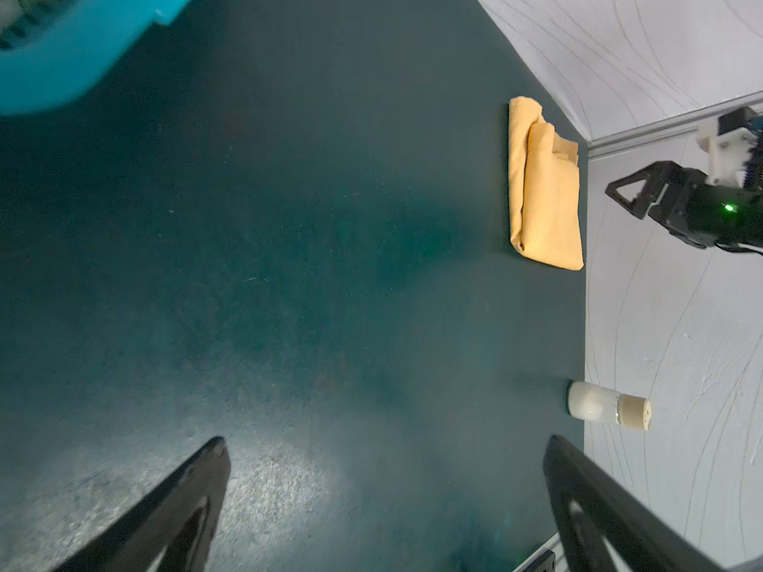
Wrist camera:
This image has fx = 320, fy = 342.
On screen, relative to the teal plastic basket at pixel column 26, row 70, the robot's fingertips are lower.
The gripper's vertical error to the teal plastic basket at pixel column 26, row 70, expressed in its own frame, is 0.101 metres up.
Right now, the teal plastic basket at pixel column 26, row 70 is 0.222 metres from the gripper tips.
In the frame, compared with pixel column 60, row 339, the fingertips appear lower.
